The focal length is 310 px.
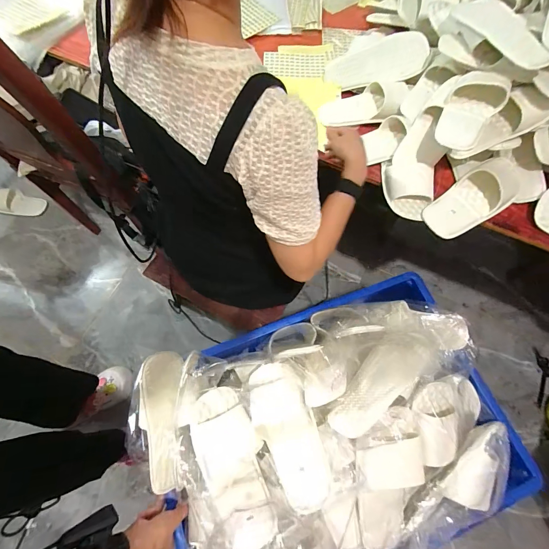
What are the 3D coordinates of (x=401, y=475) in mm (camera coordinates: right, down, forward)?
(199, 314, 483)

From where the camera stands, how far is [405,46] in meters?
0.70

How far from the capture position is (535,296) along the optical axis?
1177mm

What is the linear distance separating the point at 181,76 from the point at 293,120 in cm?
13.9

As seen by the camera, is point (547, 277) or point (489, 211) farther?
point (547, 277)

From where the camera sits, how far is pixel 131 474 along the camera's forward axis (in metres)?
0.95

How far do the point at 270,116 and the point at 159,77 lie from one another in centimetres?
14.8

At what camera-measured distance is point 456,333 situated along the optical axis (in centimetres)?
65.0

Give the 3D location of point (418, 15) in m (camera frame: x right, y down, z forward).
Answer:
(0.356, -0.640, 0.764)

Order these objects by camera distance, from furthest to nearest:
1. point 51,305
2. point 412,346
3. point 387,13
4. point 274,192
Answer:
point 51,305 → point 387,13 → point 412,346 → point 274,192

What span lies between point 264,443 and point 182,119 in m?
0.52

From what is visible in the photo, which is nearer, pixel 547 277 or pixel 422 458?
pixel 422 458

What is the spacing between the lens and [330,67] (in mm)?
811

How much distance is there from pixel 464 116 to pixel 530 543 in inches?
47.96

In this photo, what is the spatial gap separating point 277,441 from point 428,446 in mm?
242

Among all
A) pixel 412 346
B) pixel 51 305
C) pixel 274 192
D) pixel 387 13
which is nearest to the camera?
pixel 274 192

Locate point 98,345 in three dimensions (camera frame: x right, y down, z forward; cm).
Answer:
(-60.9, 24.5, 107.2)

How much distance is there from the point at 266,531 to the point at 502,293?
1.14 meters

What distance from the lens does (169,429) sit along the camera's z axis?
1.781ft

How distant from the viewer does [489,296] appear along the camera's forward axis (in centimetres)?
116.6

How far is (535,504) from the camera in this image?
94.5 centimetres

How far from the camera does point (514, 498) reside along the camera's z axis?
0.58 metres

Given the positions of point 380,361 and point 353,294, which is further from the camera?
point 353,294
